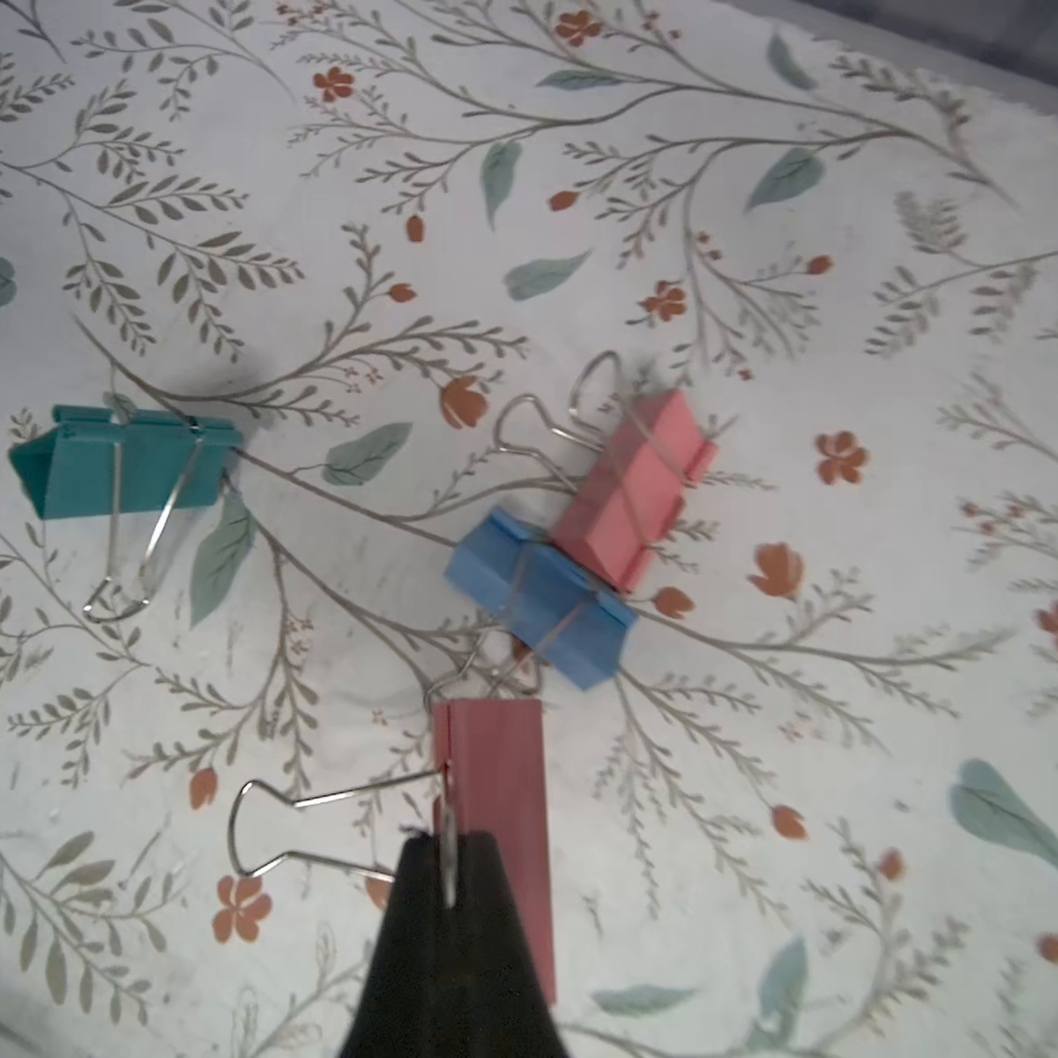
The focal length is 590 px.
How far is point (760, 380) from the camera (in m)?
0.188
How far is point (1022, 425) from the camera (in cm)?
18.2
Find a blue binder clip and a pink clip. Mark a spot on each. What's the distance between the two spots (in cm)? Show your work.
Blue binder clip: pixel (556, 607), depth ≈ 16.6 cm
Pink clip: pixel (621, 516), depth ≈ 16.6 cm
Offset in the image plane ≈ 3.0 cm
Depth offset = 16.6 − 16.6 = 0.0 cm
Straight-line distance = √(offset in the image plane² + depth offset²) = √(3.0² + 0.0²) = 3.0 cm
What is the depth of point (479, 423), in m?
0.188
